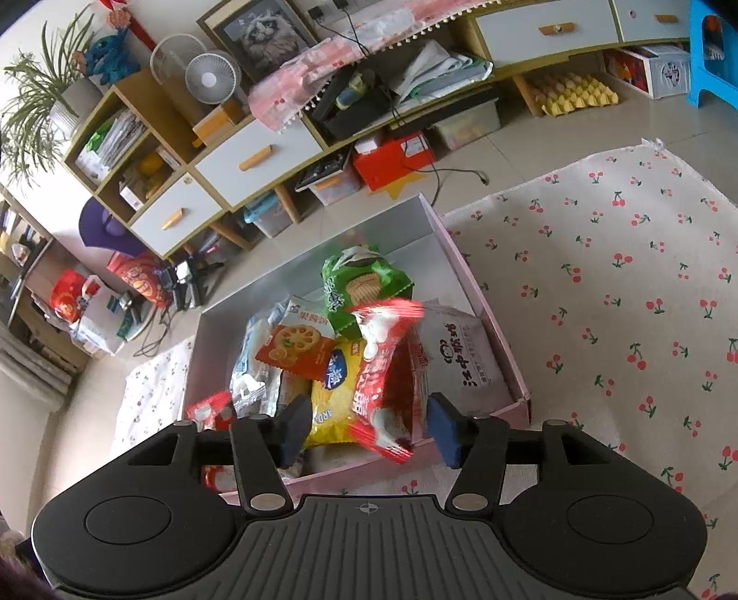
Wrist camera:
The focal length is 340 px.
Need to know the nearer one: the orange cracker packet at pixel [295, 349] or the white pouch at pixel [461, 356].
white pouch
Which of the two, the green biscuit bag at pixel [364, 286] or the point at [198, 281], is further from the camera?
point at [198, 281]
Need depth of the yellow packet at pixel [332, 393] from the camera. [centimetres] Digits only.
22.1
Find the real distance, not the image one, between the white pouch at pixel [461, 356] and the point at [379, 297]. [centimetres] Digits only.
5.9
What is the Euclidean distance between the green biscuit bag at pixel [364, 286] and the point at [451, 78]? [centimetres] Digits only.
82.9
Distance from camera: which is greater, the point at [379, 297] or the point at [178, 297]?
point at [178, 297]
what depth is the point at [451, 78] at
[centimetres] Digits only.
72.9
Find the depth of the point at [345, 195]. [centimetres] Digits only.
106.6
